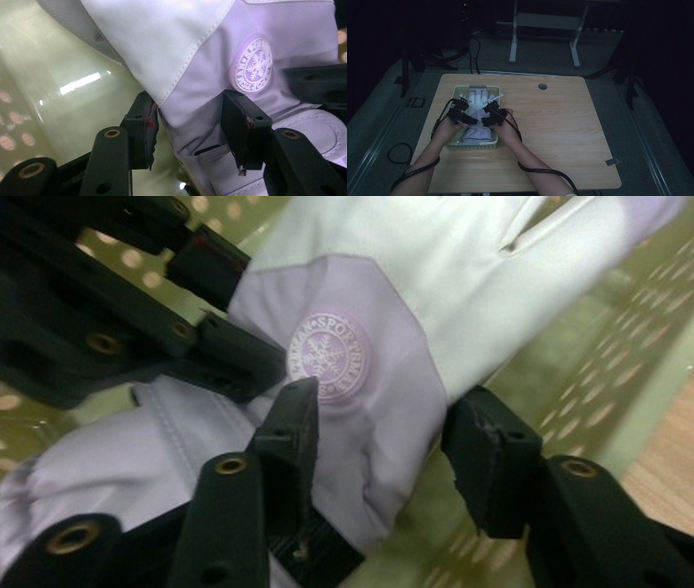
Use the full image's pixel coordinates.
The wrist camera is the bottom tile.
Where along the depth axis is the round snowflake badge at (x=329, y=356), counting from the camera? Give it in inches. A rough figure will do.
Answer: 4in
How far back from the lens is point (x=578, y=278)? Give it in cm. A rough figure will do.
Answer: 9cm
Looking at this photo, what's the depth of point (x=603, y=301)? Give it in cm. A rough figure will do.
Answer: 18cm
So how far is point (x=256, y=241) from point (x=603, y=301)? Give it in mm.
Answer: 194mm
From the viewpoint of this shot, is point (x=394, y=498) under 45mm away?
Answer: Nope
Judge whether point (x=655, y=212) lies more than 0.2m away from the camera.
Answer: Nope
